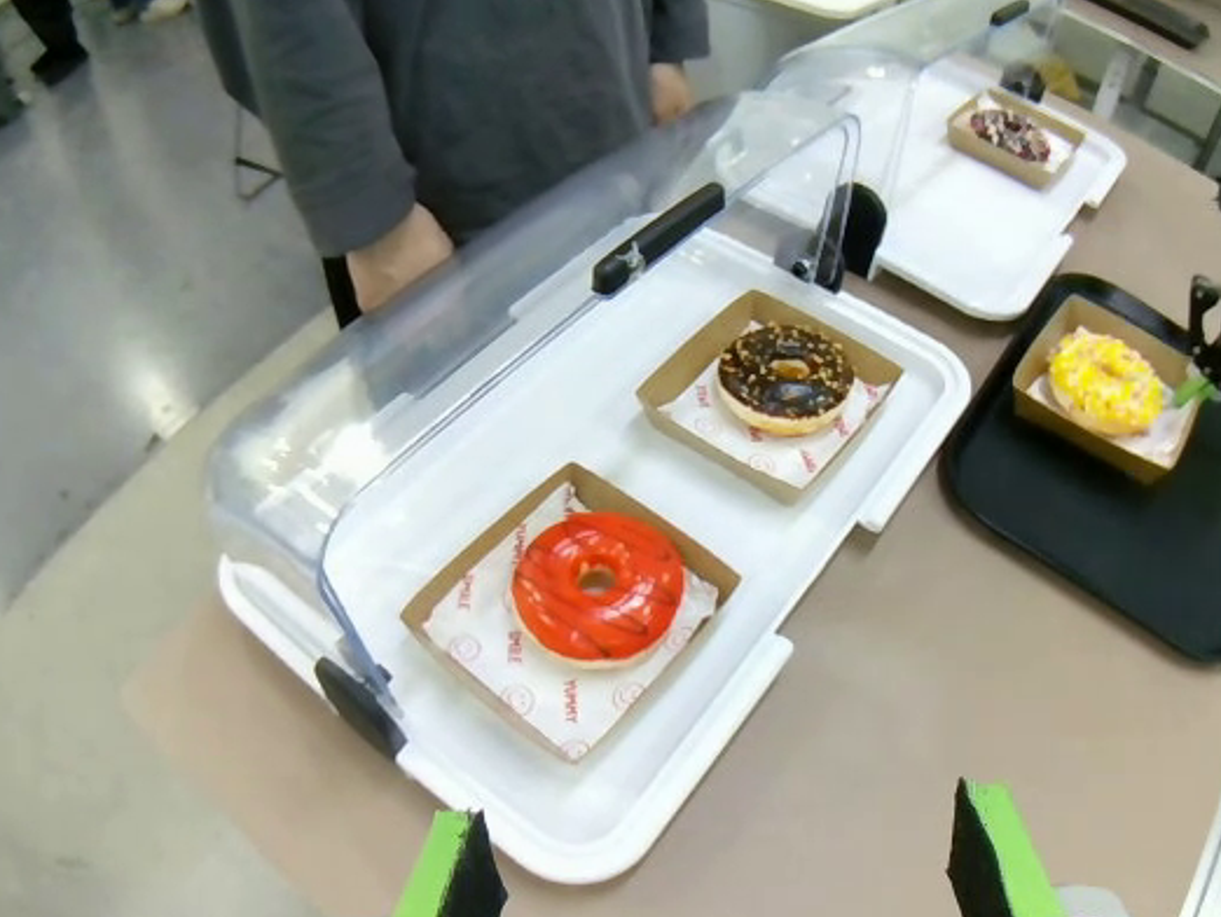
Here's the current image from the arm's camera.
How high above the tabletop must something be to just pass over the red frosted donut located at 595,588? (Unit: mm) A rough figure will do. Its top is 46 mm up.
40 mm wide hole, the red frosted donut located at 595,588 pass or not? no
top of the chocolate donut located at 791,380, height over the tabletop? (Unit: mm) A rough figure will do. It reaches 34 mm.
